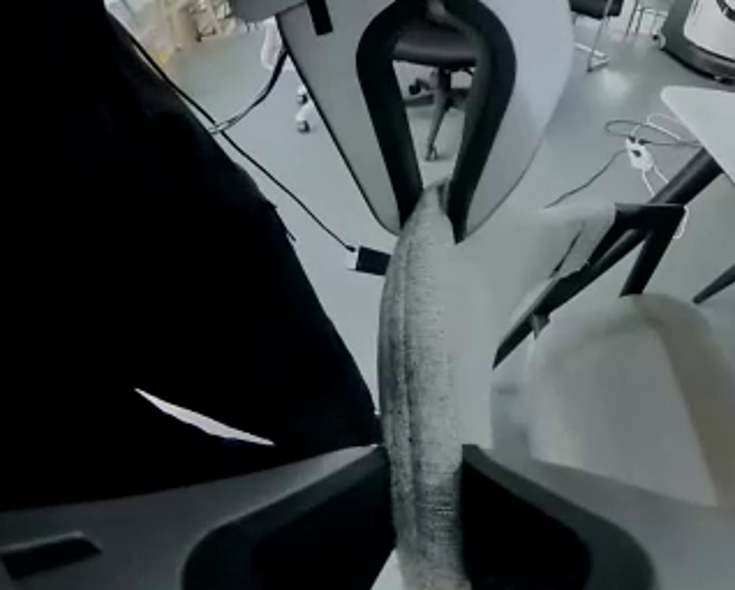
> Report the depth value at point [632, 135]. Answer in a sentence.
I'd say 1.45 m.
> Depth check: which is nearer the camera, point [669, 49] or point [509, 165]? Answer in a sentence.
Point [509, 165] sits closer.
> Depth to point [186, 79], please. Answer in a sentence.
That's 2.39 m.
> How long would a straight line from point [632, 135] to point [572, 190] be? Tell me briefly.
About 0.73 m apart.
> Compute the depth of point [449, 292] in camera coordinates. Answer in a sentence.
I'd estimate 0.12 m.
